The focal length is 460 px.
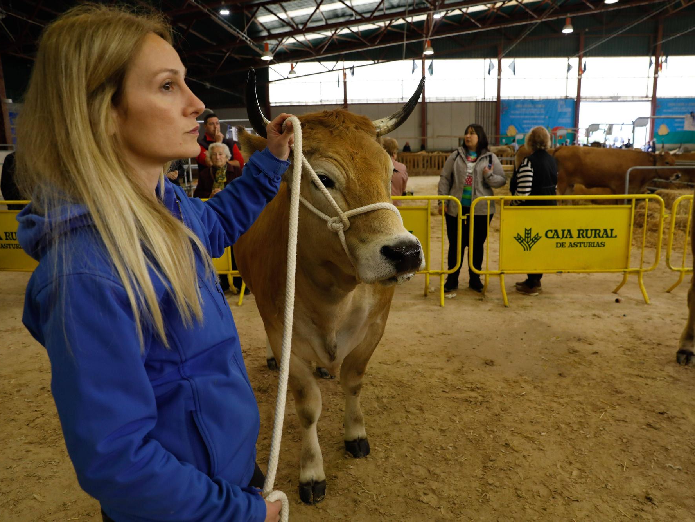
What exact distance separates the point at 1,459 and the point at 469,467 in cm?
291

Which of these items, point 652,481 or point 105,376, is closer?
point 105,376

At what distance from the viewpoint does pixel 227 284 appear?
668 cm

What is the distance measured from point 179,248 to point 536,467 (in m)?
2.56

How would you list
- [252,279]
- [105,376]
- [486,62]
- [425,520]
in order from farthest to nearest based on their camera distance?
1. [486,62]
2. [252,279]
3. [425,520]
4. [105,376]

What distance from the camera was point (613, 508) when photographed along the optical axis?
7.78ft

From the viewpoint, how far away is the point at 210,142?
6.80m

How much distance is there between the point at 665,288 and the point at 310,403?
5.52 m

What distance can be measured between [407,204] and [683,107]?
2444 centimetres

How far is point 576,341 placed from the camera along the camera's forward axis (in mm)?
4441

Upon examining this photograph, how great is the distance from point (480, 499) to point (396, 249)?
5.40 feet

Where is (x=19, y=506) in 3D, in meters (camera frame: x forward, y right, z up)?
(2.54, -1.77, -1.33)

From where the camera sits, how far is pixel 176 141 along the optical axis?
111 cm

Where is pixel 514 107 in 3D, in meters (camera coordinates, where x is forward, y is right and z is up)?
(28.02, 10.32, 9.44)

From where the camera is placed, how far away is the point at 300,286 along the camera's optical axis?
2.42 metres

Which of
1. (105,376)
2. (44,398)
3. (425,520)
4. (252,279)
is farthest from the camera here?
(44,398)

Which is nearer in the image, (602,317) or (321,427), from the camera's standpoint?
(321,427)

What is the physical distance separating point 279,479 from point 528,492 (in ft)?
4.65

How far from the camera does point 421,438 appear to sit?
303cm

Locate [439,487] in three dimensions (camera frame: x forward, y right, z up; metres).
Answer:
(2.58, 0.52, -1.28)

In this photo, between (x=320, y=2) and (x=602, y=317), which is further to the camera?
(x=320, y=2)

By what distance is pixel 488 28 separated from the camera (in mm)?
22091

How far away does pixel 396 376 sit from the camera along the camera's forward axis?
12.7 feet
